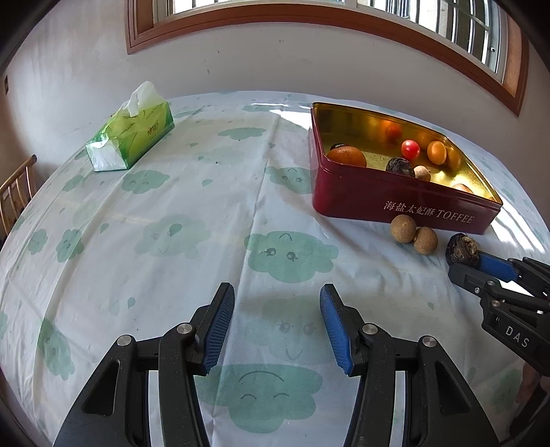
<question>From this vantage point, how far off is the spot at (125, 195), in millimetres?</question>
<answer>195 millimetres</answer>
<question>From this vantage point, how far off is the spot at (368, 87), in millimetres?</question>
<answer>483 millimetres</answer>
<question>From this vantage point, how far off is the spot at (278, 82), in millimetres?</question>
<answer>522 millimetres</answer>
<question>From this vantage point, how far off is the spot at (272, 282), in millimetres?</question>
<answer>137 millimetres</answer>
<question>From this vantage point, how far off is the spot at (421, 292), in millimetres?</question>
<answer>129 millimetres</answer>
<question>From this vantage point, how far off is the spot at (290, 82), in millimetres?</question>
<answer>516 millimetres</answer>
